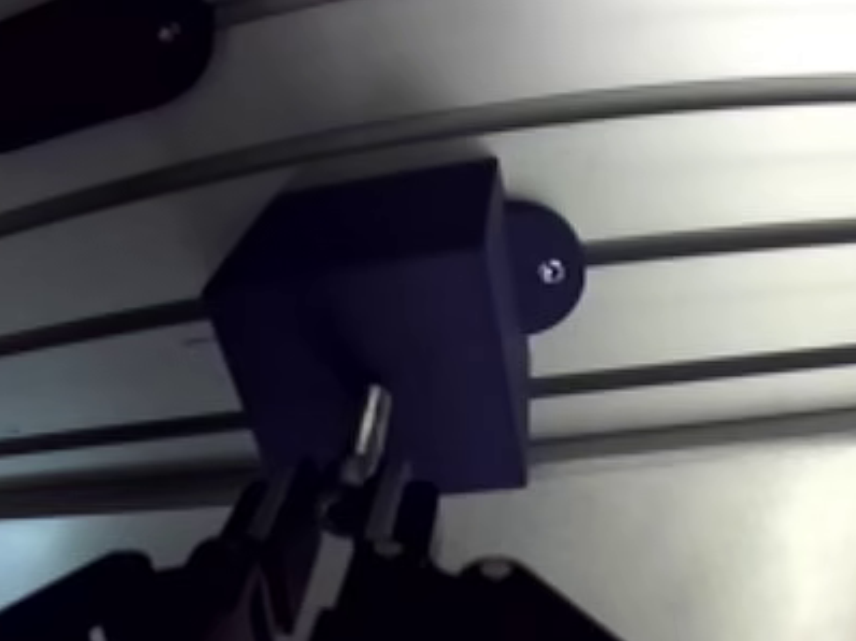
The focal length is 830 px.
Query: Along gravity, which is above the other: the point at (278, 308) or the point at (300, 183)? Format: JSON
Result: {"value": "point at (278, 308)"}
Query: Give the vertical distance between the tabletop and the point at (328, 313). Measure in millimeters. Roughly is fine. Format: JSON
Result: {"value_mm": 69}
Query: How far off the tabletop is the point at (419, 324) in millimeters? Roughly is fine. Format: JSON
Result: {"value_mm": 69}
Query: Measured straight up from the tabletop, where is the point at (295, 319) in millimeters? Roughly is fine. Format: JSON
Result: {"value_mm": 70}
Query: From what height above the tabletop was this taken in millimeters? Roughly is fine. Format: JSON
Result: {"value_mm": 252}
